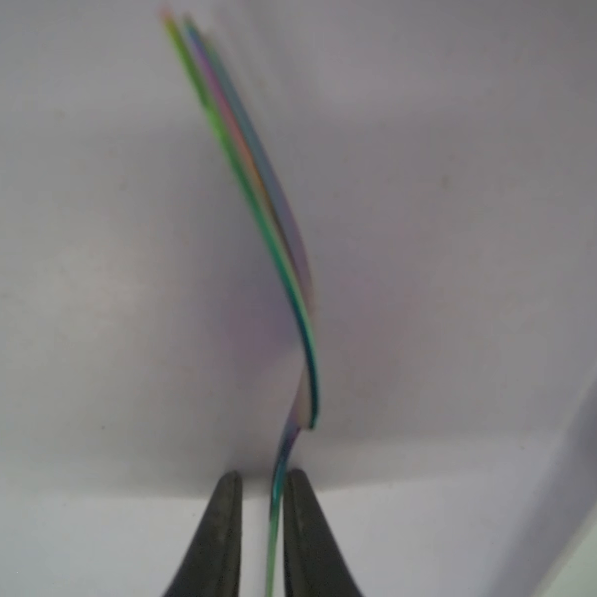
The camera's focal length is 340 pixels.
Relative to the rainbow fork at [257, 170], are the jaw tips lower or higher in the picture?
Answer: lower
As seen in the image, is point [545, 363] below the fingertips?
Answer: no
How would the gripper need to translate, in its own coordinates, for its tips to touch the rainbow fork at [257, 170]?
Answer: 2 millimeters to the left, 80 millimeters up and 1 millimeter forward
